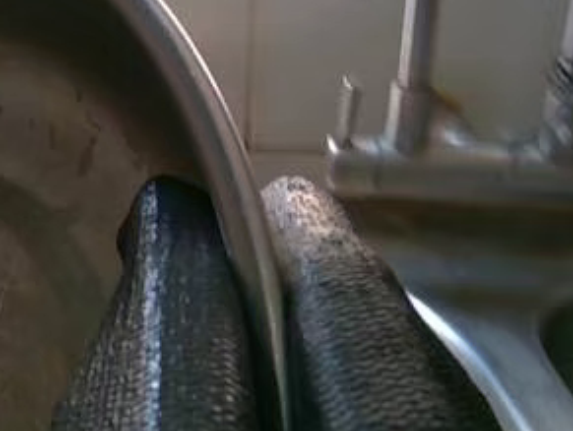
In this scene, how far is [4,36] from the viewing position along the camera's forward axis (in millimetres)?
135

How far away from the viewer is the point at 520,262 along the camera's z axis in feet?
1.572

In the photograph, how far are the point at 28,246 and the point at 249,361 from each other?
8.1cm

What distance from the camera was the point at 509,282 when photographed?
1.506ft

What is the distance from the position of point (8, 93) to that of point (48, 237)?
0.028 m

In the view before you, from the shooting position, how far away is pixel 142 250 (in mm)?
77

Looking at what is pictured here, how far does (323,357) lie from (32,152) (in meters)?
0.090

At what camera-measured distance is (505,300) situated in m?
0.442

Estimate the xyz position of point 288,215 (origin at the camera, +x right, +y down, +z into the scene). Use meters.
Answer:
(0.000, 0.000, 0.087)

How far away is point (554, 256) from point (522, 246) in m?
0.018

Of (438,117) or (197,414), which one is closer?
(197,414)

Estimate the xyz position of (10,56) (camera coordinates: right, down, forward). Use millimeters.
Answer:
(-50, -29, 138)

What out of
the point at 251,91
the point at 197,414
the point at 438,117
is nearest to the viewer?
the point at 197,414

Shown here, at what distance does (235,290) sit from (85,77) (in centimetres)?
6.9

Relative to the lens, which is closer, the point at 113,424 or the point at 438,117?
the point at 113,424

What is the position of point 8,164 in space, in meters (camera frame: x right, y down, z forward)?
(-0.051, -0.009, 0.143)

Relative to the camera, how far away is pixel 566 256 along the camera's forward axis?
0.487 meters

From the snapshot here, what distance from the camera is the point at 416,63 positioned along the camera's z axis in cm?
46.8

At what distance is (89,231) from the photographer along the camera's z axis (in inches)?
5.24

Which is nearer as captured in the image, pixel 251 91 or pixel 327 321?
pixel 327 321

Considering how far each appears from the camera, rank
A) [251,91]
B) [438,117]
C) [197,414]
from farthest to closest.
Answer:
[251,91] → [438,117] → [197,414]

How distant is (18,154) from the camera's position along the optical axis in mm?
142

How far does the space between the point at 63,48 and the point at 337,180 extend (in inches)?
12.51
